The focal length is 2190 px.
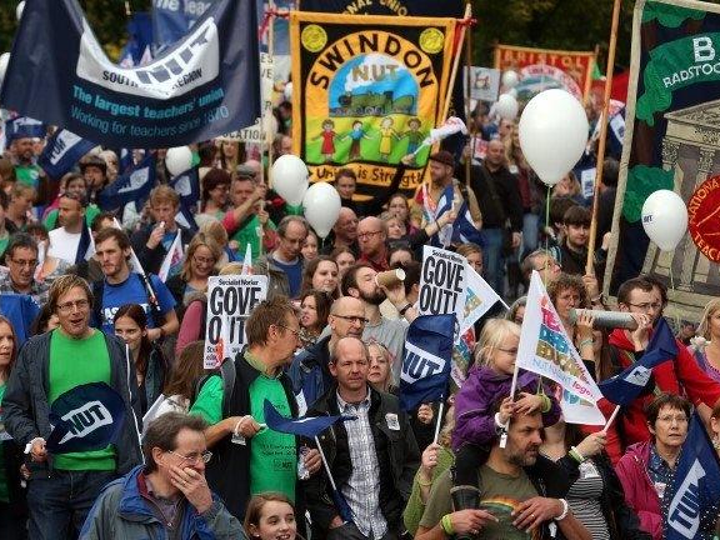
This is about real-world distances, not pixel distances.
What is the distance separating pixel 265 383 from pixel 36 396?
1.24 m

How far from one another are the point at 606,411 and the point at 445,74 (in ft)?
25.0

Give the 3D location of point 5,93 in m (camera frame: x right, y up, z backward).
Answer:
(-2.35, 1.18, -14.51)

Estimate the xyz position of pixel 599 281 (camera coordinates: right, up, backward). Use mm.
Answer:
(1651, -82, -15120)

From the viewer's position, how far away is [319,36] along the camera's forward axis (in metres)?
17.4

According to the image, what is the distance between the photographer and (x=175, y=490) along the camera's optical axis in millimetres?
7644

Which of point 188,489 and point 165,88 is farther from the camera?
point 165,88

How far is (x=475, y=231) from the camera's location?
16.4m

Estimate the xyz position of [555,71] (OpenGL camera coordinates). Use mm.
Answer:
(2465, 2497, -27618)

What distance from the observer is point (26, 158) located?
2044 centimetres

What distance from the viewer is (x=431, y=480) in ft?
27.7

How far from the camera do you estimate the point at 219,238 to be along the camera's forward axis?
14308 millimetres

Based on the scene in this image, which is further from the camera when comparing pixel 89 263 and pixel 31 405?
pixel 89 263

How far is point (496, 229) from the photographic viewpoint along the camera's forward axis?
19536 millimetres

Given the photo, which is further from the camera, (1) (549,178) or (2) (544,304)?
(1) (549,178)

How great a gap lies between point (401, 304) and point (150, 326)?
1.43 metres

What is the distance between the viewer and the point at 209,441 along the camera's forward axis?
30.0ft

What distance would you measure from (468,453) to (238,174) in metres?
9.73

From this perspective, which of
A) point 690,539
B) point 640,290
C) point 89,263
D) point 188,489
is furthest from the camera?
point 89,263

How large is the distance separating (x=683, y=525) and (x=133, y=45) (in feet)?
60.6

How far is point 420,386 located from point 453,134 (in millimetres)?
8069

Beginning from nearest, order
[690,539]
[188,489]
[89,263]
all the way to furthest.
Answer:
[188,489] < [690,539] < [89,263]

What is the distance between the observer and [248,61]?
15.1 m
